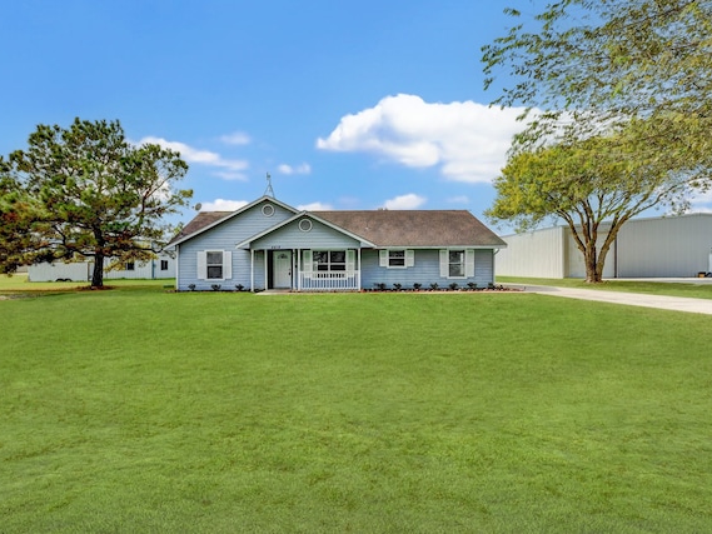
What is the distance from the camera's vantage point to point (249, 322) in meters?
13.7

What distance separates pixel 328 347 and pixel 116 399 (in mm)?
4753

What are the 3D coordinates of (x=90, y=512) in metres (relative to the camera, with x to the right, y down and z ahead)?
(-2.02, 1.86, 3.49)

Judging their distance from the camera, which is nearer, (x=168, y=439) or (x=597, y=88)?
(x=168, y=439)

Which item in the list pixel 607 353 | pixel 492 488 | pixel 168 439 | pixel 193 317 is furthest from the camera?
pixel 193 317

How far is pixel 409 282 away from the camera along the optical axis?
27.1m

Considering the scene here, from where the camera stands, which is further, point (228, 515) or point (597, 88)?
point (597, 88)

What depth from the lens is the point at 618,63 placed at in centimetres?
802

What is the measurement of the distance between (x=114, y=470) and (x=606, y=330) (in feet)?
39.1

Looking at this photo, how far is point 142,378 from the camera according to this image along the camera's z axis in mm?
7976

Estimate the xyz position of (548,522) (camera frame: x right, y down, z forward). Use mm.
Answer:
(1393, 1848, 3420)

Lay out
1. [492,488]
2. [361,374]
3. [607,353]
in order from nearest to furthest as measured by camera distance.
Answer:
[492,488]
[361,374]
[607,353]

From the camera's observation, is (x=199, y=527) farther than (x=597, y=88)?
No

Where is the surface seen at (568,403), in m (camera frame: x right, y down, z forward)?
(3.03, 1.95, 6.76)

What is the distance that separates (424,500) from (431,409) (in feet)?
8.77

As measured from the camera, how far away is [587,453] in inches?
190

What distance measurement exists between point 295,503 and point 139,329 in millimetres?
10577

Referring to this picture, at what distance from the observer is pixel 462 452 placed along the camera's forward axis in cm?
476

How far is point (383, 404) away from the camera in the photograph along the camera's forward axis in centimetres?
655

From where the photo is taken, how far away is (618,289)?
26.7 meters

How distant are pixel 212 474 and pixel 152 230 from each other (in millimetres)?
28870

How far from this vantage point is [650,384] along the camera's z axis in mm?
7801

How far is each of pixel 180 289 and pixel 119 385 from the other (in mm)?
19393
